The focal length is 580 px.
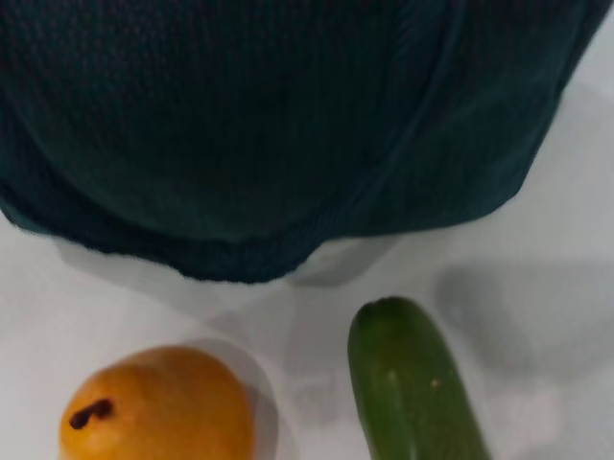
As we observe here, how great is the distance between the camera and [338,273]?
0.295m

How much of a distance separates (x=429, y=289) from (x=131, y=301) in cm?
15.1

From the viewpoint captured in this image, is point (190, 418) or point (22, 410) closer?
point (190, 418)

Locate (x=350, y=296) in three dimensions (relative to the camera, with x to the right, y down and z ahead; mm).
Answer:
(19, 33, 291)

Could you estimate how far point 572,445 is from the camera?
10.36 inches

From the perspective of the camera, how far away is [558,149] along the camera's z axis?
0.308m

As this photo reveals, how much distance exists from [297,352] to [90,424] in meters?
0.119

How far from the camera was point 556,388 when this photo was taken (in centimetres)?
27.1

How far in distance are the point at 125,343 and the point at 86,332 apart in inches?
0.83

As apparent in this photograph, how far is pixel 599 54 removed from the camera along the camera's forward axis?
32.8 cm

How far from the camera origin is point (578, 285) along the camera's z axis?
28.6cm

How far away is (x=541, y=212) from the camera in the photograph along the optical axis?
0.298 m

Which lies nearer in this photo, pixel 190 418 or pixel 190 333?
pixel 190 418

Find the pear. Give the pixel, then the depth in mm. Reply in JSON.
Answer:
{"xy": [153, 407], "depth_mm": 194}

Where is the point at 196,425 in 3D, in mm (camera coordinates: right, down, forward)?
(-41, 69, 207)

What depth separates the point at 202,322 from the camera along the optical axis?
0.291 m

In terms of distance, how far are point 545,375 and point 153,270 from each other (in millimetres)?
198

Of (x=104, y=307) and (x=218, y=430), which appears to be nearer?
(x=218, y=430)
